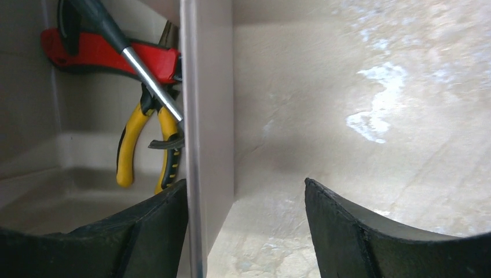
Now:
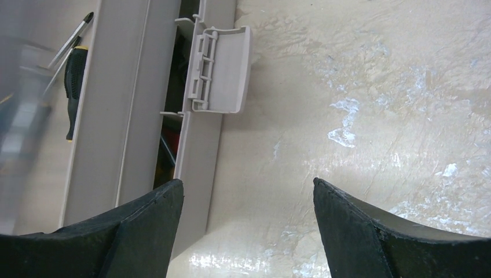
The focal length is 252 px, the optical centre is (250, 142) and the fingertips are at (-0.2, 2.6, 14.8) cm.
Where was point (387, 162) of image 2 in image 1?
[428, 171]
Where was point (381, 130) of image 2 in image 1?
[431, 123]
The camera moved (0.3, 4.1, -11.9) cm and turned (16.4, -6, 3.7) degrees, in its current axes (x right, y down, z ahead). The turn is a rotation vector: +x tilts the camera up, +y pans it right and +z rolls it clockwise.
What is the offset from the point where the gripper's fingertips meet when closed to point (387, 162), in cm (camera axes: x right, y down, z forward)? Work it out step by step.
Match in image 1: (428, 171)
Lens distortion: small
Corrected for the turn = (428, 171) rotated by (-16.4, 6, -3.7) degrees = (491, 240)
Parallax in x = 491 - 387 = 104 px
Pixels from centre = 491 - 250 = 241 px
Depth = (focal length * move right - pixels from centre * move ahead) / parallax = (252 * 0.3 - 241 * (-11.9)) / 104 = (75.6 - (-2867.9)) / 104 = 2943.5 / 104 = 28.3 cm
Right of the camera: about 15.5 cm
Down from the camera: about 2.3 cm
Offset = (right, down, depth) - fingertips = (15.5, 2.3, 28.3) - (-0.2, 2.6, 14.8) = (15.7, -0.3, 13.5) cm
Between the fingers? no
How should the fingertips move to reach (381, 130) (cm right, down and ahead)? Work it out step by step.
Match in image 1: (431, 123)
Lens distortion: small
Corrected for the turn = (431, 123) rotated by (-16.4, 6, -3.7) degrees = (478, 184)
Parallax in x = 478 - 381 = 97 px
Pixels from centre = 478 - 250 = 228 px
Depth = (focal length * move right - pixels from centre * move ahead) / parallax = (252 * 0.3 - 228 * (-11.9)) / 97 = (75.6 - (-2713.2)) / 97 = 2788.8 / 97 = 28.8 cm
Right of the camera: about 15.2 cm
Down from the camera: about -1.4 cm
Offset = (right, down, depth) - fingertips = (15.2, -1.4, 28.8) - (-0.2, 2.6, 14.8) = (15.4, -4.0, 14.0) cm
Between the fingers? no
